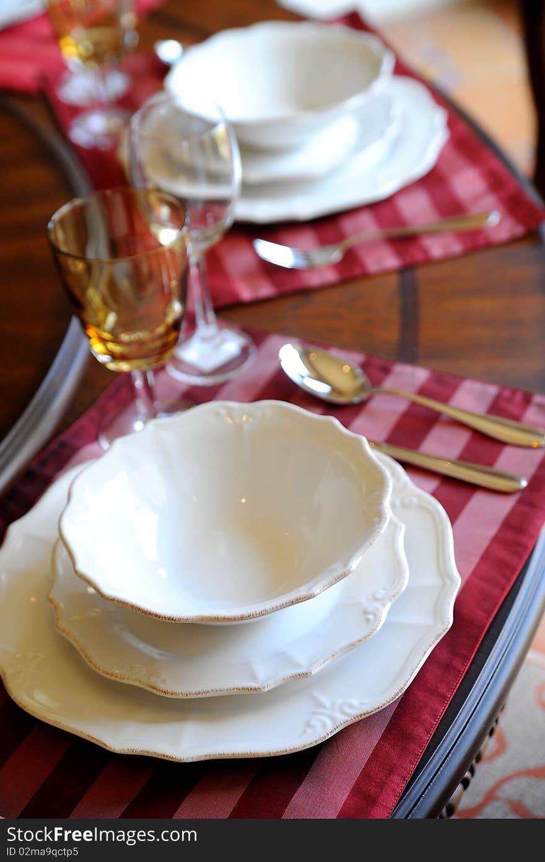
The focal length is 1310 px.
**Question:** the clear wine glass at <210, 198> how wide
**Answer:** 7.1 centimeters.

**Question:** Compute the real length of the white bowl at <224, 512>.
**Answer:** 18.4 centimeters.

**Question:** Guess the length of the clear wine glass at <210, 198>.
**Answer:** 20.0 centimeters.

